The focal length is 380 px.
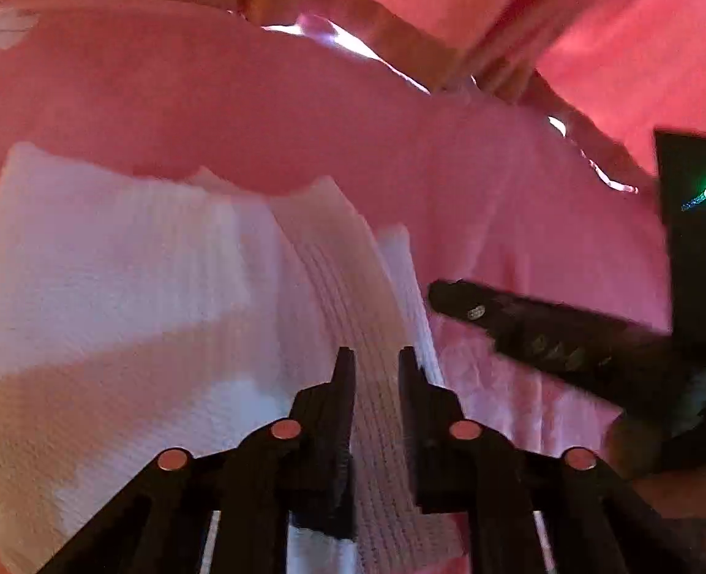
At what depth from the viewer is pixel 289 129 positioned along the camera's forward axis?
31.4 cm

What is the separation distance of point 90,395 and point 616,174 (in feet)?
2.74

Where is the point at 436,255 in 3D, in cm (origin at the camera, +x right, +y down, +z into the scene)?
(7.5, -2.8, 33.4)

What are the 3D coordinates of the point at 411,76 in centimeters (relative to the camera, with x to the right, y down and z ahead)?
(7.3, -26.9, 42.5)

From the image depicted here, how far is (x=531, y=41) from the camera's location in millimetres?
392

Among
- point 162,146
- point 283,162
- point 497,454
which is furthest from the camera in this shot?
point 283,162

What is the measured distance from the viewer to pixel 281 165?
29.6 centimetres

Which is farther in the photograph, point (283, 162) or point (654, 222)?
point (654, 222)

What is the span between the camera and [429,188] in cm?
36.1

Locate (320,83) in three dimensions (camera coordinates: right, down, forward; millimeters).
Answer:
(-37, -214, 356)

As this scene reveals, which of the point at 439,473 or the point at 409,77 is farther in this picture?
the point at 409,77

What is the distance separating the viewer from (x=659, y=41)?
0.34m

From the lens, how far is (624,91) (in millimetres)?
443

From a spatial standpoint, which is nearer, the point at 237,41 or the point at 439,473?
the point at 439,473

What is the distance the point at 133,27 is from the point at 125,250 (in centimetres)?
31.5

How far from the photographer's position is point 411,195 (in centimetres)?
34.6

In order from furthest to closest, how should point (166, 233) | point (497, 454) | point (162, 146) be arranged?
1. point (162, 146)
2. point (166, 233)
3. point (497, 454)

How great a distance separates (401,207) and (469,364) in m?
0.15

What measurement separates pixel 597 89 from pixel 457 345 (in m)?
0.52

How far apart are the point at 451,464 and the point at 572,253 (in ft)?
1.49

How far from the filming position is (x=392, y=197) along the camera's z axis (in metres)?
0.34

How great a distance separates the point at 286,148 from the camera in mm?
305

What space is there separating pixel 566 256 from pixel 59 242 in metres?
0.50
